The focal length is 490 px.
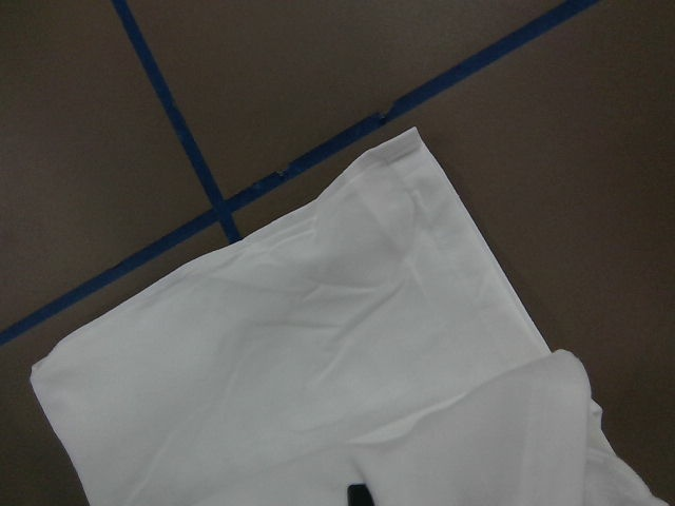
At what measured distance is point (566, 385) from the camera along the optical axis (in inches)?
9.67

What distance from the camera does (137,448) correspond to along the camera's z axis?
1.139 feet

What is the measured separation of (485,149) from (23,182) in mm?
340

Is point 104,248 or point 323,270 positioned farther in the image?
point 104,248

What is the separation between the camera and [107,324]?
13.93 inches

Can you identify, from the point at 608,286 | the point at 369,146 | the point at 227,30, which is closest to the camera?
the point at 608,286

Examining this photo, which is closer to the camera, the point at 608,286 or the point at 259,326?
the point at 608,286

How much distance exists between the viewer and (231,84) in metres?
0.334

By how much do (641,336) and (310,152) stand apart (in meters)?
0.226

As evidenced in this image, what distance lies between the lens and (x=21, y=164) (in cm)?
37.4

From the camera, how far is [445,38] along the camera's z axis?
300 mm

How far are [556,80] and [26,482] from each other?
0.468 meters

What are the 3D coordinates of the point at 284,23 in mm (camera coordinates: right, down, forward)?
(-36, -152, 325)

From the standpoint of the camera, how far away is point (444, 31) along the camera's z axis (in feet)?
0.986

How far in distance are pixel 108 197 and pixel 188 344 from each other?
0.405ft

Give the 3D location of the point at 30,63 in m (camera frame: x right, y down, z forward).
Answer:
(-0.237, -0.144, 0.372)

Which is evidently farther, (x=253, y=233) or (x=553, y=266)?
(x=253, y=233)

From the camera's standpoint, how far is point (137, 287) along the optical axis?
35.1 cm

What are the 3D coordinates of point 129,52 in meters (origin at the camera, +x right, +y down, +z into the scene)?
(-0.152, -0.144, 0.352)

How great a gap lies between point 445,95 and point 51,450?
1.252 feet

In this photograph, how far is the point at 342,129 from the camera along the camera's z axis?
316 millimetres

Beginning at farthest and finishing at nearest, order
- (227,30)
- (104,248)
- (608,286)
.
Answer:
(104,248) → (227,30) → (608,286)

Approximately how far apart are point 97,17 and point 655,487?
0.477 m
